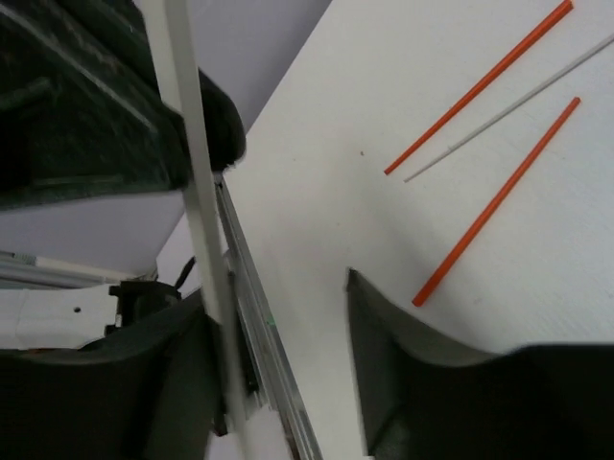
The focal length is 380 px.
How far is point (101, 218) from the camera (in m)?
0.68
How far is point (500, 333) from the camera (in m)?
0.26
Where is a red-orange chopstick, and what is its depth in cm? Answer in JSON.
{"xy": [442, 270], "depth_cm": 29.9}
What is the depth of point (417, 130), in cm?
35.6
